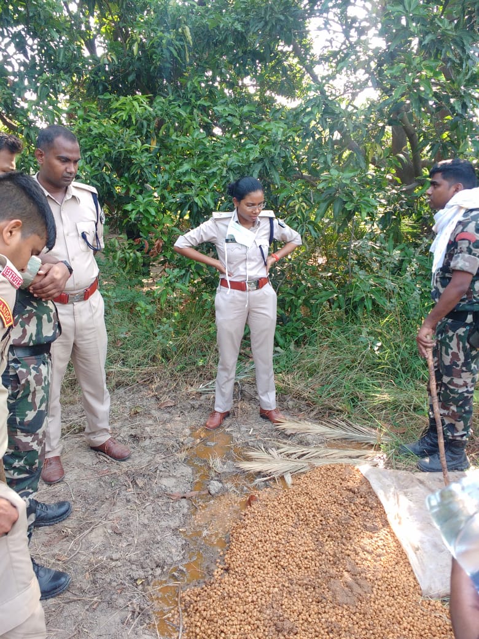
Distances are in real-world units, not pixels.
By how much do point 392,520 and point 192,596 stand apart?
1049 mm

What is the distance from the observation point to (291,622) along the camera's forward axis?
73.7 inches

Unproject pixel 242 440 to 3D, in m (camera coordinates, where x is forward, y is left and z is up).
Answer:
(3.19, -0.02, -0.84)

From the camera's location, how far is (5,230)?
4.36 feet

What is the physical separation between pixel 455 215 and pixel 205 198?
79.5 inches

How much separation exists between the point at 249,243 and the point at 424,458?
5.72ft

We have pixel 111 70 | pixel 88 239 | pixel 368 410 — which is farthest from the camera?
pixel 111 70

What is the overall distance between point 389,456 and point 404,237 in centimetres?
238

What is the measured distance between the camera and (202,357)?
4.14 m

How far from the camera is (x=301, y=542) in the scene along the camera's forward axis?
2268 millimetres

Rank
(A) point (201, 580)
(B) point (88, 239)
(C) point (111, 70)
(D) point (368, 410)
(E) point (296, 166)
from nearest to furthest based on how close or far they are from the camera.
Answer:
(A) point (201, 580) → (B) point (88, 239) → (D) point (368, 410) → (E) point (296, 166) → (C) point (111, 70)

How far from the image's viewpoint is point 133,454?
9.99 ft

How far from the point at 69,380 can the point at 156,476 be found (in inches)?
60.1

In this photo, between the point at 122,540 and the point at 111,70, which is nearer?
the point at 122,540

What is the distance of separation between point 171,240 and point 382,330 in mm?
2078

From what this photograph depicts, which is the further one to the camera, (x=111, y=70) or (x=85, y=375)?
(x=111, y=70)

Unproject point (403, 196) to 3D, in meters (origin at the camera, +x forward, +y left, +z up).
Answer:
(4.22, -1.52, 1.14)

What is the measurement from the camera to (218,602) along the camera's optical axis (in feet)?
6.50

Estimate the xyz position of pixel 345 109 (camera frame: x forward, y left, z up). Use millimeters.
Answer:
(3613, -839, 1661)

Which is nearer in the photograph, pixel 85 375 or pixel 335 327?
pixel 85 375

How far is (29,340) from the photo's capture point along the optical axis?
1.78 metres

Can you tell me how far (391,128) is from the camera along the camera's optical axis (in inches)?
192

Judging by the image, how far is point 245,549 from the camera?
7.36 feet
